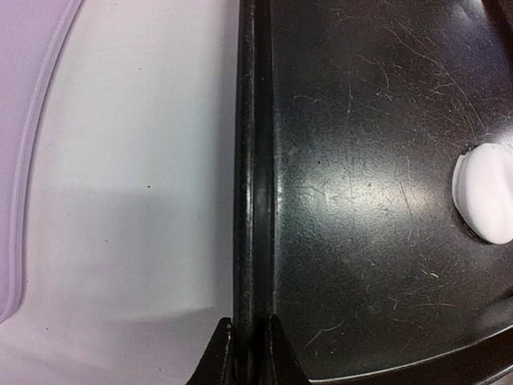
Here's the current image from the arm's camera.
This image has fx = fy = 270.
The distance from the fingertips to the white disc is 5.3 in.
